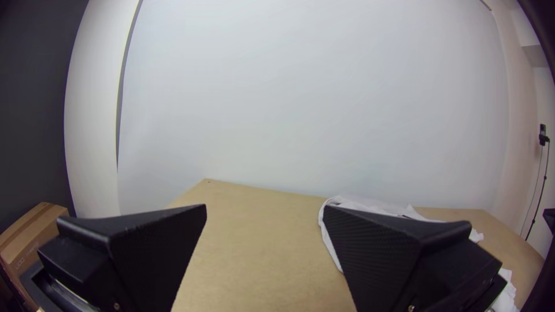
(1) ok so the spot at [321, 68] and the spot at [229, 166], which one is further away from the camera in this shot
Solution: The spot at [229, 166]
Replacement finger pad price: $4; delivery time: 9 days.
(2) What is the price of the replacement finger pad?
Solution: $4
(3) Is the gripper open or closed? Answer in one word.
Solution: Open
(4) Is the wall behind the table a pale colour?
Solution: Yes, it is pale.
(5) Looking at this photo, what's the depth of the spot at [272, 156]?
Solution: ~56.8 centimeters
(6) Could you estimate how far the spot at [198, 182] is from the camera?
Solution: ~54.7 centimeters
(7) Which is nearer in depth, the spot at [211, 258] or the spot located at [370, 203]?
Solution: The spot at [211, 258]
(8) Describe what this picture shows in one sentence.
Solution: Two dark gripper fingers are held apart over a tan tabletop with crumpled white material on its right side and a pale wall behind it.
